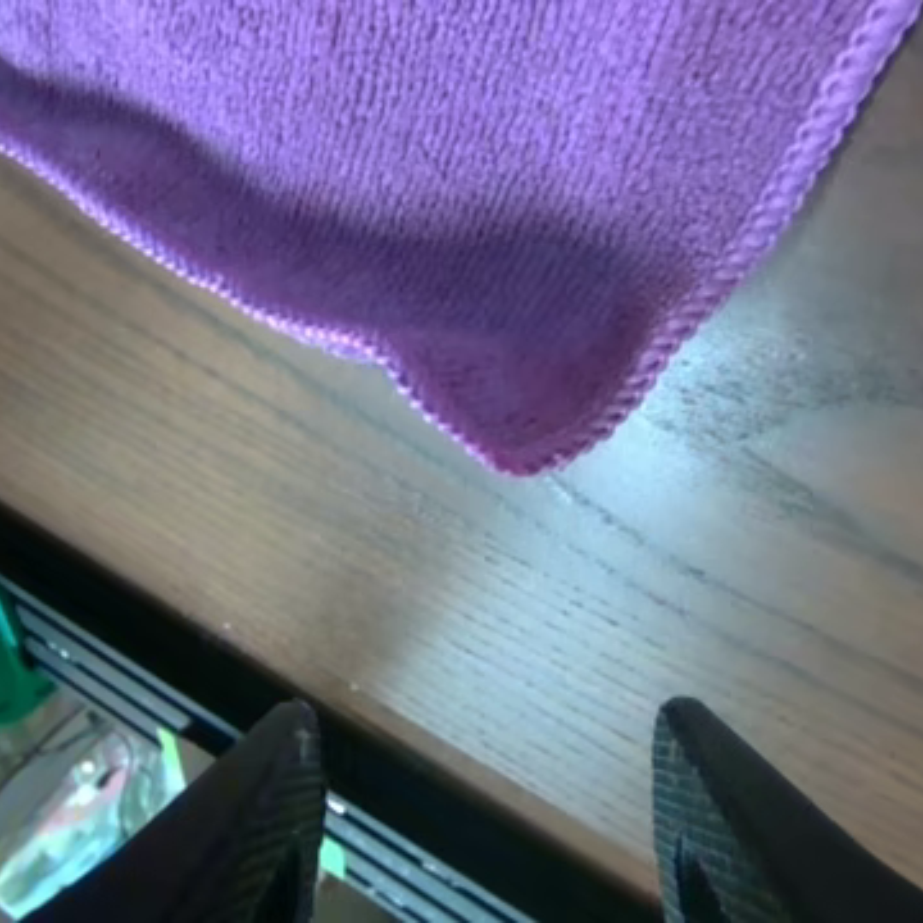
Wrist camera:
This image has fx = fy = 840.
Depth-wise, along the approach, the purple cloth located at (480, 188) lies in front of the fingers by 60 millimetres.
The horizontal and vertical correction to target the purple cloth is 0 millimetres right and 56 millimetres up.
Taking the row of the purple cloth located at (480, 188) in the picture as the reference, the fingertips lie below it.
